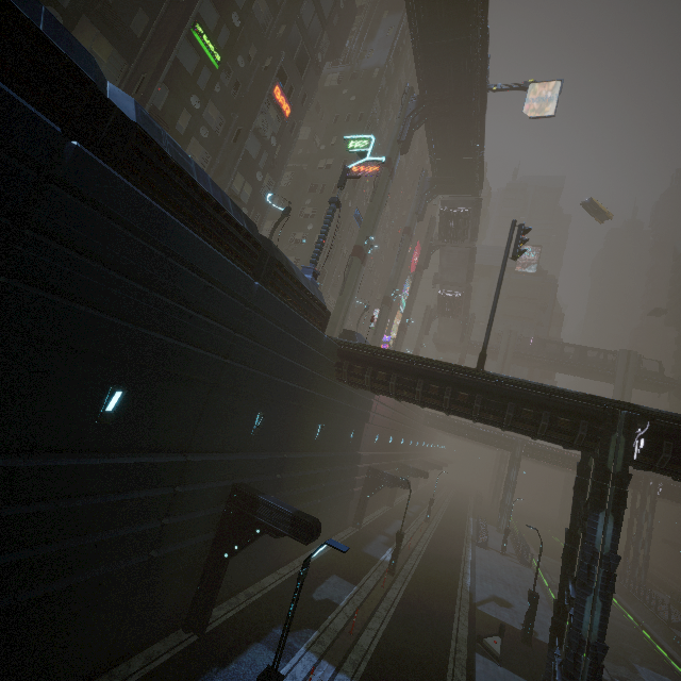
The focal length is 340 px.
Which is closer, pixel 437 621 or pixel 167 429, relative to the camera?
pixel 167 429

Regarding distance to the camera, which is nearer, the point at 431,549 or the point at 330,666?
the point at 330,666

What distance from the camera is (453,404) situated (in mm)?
15961

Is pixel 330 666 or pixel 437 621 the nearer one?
pixel 330 666

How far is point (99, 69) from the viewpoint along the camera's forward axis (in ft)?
24.1

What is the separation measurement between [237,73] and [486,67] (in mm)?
20527

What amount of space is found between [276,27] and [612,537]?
35.7 m

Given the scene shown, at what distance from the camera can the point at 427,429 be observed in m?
55.7

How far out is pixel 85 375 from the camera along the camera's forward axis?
749 centimetres

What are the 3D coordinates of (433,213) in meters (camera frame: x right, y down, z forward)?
(19.86, -27.12, 72.62)

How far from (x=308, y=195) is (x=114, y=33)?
21.3m

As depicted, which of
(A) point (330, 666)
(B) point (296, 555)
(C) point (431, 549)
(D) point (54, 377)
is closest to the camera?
(D) point (54, 377)

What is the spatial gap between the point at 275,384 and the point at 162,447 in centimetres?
490

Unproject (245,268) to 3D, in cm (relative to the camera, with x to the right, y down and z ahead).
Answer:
(-323, -243, 1154)

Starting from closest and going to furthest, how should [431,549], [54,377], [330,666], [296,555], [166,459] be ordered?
[54,377] < [166,459] < [330,666] < [296,555] < [431,549]

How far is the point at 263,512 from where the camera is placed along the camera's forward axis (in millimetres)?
11875

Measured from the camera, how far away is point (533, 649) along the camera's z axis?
17672 millimetres

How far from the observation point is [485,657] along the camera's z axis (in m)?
15.7

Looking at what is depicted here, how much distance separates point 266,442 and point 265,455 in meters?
0.56

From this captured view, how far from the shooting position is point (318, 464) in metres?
19.3

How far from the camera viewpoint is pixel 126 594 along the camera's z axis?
9602mm

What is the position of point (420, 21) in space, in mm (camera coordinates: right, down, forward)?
(6138, -24349, 26016)

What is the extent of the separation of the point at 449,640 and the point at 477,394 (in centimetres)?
1182
